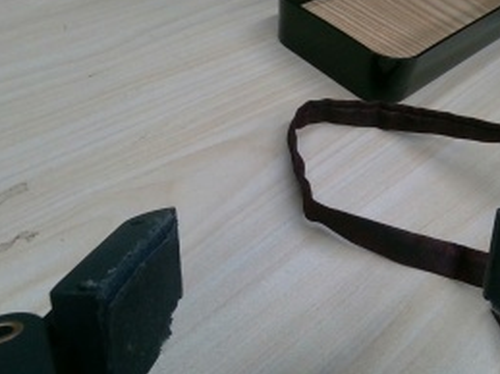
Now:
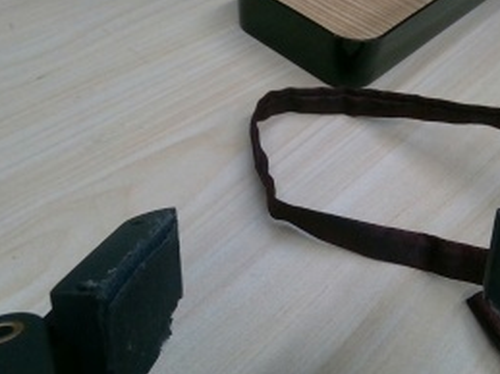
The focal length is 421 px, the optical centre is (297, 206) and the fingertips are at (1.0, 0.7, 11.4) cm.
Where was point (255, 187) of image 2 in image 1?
[292, 189]
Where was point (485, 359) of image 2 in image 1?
out of view
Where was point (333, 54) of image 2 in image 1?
[368, 71]
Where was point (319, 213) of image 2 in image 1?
[353, 216]
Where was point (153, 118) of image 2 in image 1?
[196, 119]
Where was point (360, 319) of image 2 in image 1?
[388, 319]
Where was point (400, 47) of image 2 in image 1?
[432, 68]
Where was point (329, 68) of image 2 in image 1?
[363, 83]
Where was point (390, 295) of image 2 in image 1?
[419, 300]
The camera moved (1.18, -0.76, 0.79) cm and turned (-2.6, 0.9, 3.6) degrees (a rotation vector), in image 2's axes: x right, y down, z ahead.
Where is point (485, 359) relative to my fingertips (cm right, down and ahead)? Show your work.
In image 1: out of view, so can't triangulate
Estimated depth ~ 15.0 cm
Right of the camera = (x - centre x) * depth / focal length = (485 - 297) * 15.0 / 421 = 6.7 cm
Down from the camera = (y - centre y) * depth / focal length = (359 - 206) * 15.0 / 421 = 5.5 cm
From the fingertips = (right, down, depth) - fingertips = (6.7, 5.5, 15.0) - (1.0, 0.7, 11.4) = (5.7, 4.8, 3.6) cm
Would the fingertips close on that exact spot? no
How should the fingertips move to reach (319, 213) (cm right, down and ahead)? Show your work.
In image 1: (353, 216)
Lens distortion: small
Without the rotation = (353, 216) rotated by (2.6, -0.9, -3.6) degrees = (346, 194)
Shift in x = 346 - 319 = 27 px
Pixels from centre = 346 - 297 = 49 px
Depth = (focal length * move right - pixels from centre * move ahead) / shift = (421 * 1.18 - 49 * 0.79) / 27 = (496.78 - 38.71) / 27 = 458.07 / 27 = 17.0 cm
Right of the camera = (x - centre x) * depth / focal length = (319 - 297) * 17.0 / 421 = 0.9 cm
Down from the camera = (y - centre y) * depth / focal length = (213 - 206) * 17.0 / 421 = 0.3 cm
From the fingertips = (right, down, depth) - fingertips = (0.9, 0.3, 17.0) - (1.0, 0.7, 11.4) = (-0.1, -0.4, 5.6) cm
Would the fingertips close on that exact spot? no
